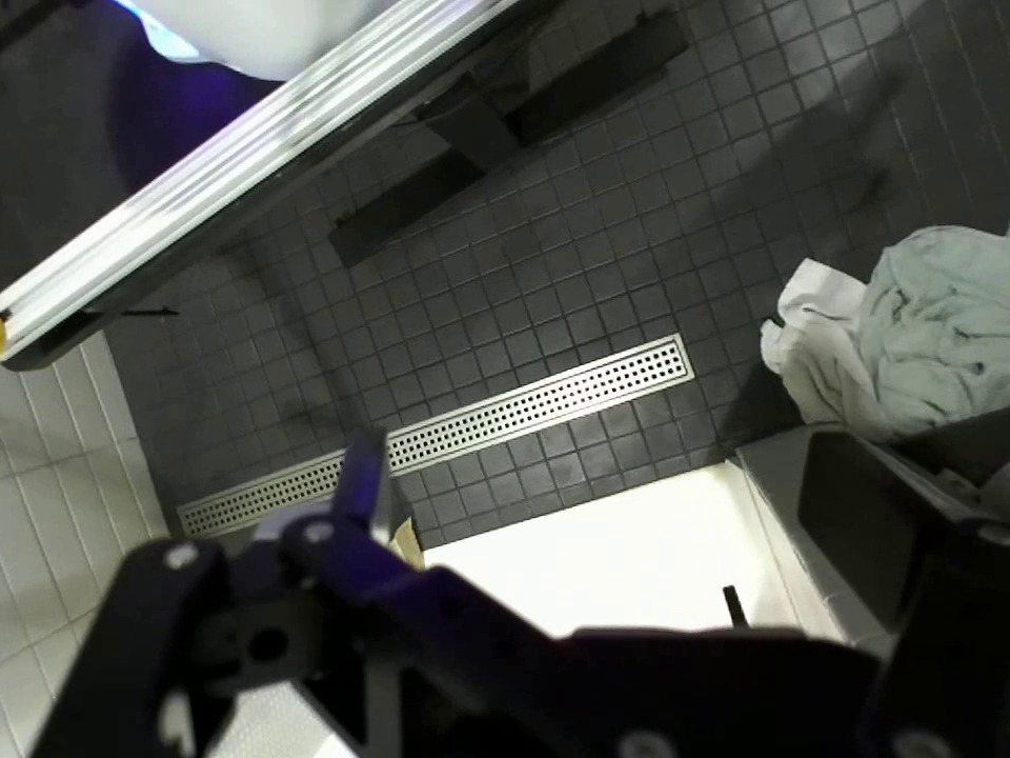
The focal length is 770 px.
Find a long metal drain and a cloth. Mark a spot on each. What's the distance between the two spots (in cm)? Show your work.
Long metal drain: at (645, 370), depth: about 120.8 cm
Cloth: at (915, 351), depth: about 103.6 cm
Offset in the image plane: about 32.2 cm
Depth offset = 120.8 - 103.6 = 17.2 cm
Total distance = sqrt(offset in the image plane^2 + depth offset^2) = sqrt(32.2^2 + 17.2^2) = 36.5 cm
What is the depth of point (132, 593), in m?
0.099
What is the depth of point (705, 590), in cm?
112.4
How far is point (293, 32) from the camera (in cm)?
39.2
